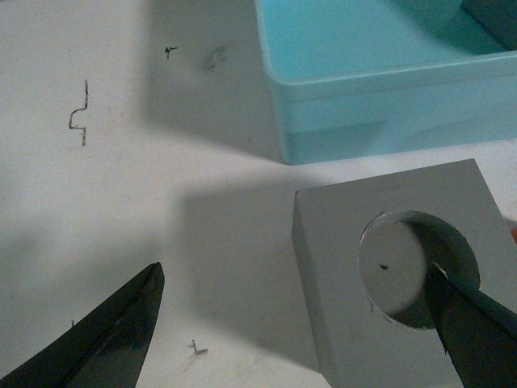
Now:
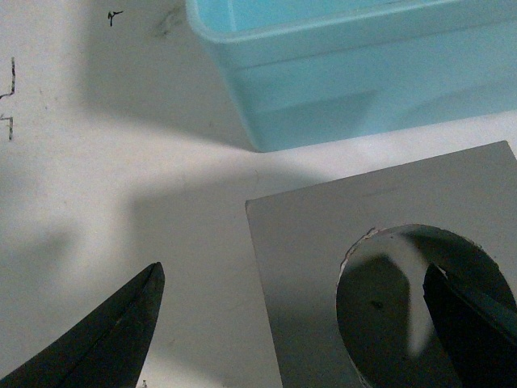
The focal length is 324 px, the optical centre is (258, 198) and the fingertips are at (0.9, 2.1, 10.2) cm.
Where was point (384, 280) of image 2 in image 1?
[388, 250]
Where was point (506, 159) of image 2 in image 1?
[473, 170]
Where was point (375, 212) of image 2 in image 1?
[384, 201]
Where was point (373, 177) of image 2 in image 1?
[383, 179]
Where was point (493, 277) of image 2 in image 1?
[464, 248]
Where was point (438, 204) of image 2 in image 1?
[427, 198]
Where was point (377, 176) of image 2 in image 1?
[386, 178]
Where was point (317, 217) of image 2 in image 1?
[345, 203]
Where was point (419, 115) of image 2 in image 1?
[415, 140]
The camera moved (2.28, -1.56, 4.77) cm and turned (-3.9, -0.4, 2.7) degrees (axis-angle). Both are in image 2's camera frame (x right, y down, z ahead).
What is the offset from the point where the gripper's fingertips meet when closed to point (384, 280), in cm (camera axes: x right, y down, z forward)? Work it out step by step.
In image 1: (388, 250)
Lens distortion: small
With the camera's turn undone = (388, 250) rotated by (3.9, 0.4, -2.7) degrees = (391, 222)
Parallax in y = 222 - 280 = -58 px
Pixels from centre = 222 - 198 = 24 px
Depth = (focal length × move down - pixels from centre × move ahead) / parallax = (324 × (-1.56) - 24 × 4.77) / (-58) = (-505.44 - 114.48) / (-58) = -619.92 / (-58) = 10.7 cm
Right of the camera = (x - centre x) × depth / focal length = (384 - 258) × 10.7 / 324 = 4.2 cm
Down from the camera = (y - centre y) × depth / focal length = (280 - 198) × 10.7 / 324 = 2.7 cm
From the fingertips = (right, down, depth) - fingertips = (4.2, 2.7, 10.7) - (0.9, 2.1, 10.2) = (3.3, 0.6, 0.5) cm
Between the fingers? maybe
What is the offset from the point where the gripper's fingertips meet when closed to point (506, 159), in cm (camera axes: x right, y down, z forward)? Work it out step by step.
In image 1: (473, 170)
Lens distortion: small
With the camera's turn undone = (473, 170) rotated by (3.9, 0.4, -2.7) degrees = (476, 137)
Parallax in x = 476 - 506 = -30 px
Pixels from centre = 476 - 258 = 218 px
Depth = (focal length × move right - pixels from centre × move ahead) / parallax = (324 × 2.28 - 218 × 4.77) / (-30) = (738.72 - 1039.86) / (-30) = -301.14 / (-30) = 10.0 cm
Right of the camera = (x - centre x) × depth / focal length = (506 - 258) × 10.0 / 324 = 7.7 cm
Down from the camera = (y - centre y) × depth / focal length = (159 - 198) × 10.0 / 324 = -1.2 cm
From the fingertips = (right, down, depth) - fingertips = (7.7, -1.2, 10.0) - (0.9, 2.1, 10.2) = (6.8, -3.3, -0.2) cm
Between the fingers? no
